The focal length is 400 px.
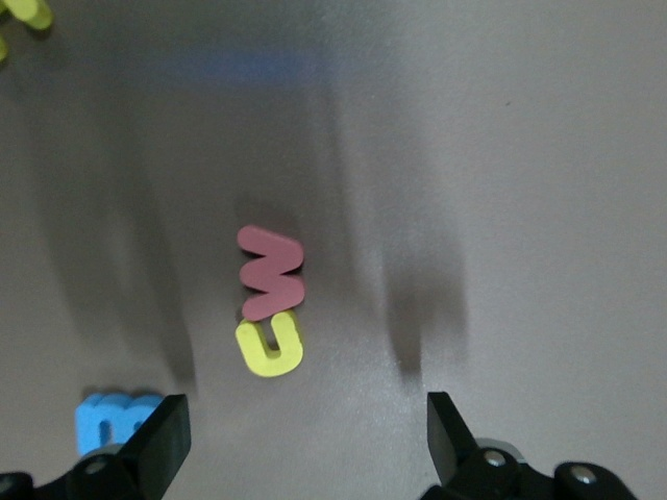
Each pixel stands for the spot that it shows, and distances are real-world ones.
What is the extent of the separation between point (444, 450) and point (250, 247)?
0.311 feet

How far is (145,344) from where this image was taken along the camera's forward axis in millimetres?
163

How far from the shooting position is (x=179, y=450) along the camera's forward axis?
0.14 metres

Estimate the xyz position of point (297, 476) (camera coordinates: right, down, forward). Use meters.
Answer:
(-0.017, 0.098, 0.174)

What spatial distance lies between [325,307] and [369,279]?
0.02 metres

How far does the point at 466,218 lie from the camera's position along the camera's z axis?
0.516 ft

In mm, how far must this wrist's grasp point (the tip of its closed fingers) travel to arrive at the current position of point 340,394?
13

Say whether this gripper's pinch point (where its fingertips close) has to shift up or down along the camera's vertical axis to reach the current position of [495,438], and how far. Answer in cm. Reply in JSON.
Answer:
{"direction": "down", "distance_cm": 2.1}

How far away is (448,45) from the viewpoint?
0.482 ft

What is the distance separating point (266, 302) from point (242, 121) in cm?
6.9

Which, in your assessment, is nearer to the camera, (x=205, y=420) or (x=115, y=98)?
(x=115, y=98)

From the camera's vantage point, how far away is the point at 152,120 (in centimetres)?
14.9

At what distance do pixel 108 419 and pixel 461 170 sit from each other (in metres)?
0.17

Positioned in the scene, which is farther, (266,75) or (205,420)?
(205,420)

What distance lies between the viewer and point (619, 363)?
169 millimetres

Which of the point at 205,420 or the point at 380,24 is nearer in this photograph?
the point at 380,24

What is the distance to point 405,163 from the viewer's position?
15.3cm

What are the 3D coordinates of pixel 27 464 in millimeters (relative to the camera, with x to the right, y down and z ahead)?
(-131, 90, 170)

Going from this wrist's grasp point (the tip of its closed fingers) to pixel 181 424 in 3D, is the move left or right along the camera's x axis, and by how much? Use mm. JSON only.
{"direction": "left", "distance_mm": 43}

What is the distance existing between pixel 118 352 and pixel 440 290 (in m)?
0.13

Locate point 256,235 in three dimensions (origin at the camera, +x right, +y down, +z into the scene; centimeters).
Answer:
(-2.9, -0.6, 15.0)

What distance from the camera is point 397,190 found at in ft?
0.51

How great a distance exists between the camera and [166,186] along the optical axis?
0.15 metres

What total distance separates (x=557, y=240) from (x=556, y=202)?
0.01m

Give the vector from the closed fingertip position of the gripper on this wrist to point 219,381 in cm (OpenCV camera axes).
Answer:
(-3.7, -0.6, 0.3)
